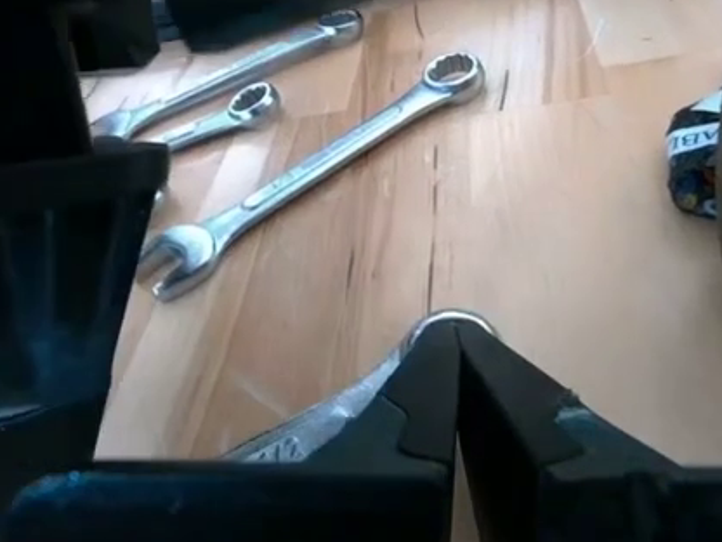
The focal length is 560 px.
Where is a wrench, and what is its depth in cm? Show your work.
Position in the image: (190, 244)
Edge pixels: (176, 260), (477, 59)
Size in pixels = sqrt((477 - 176)**2 + (260 - 59)**2) = 362 px
True size ~ 12.9 cm
Depth = focal length * true size / size in pixels = 560 * 12.9 / 362 = 20.0 cm
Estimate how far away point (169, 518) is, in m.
0.04
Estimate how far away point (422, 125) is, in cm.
20.5
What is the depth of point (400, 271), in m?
0.16
